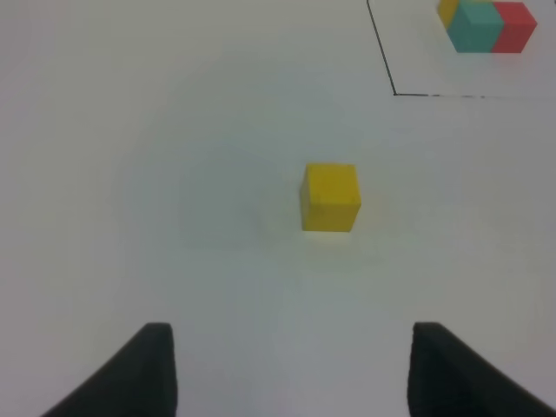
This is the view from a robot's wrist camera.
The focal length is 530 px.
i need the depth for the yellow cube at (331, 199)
39.0 cm
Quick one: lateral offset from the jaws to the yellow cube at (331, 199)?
3.4 cm to the right
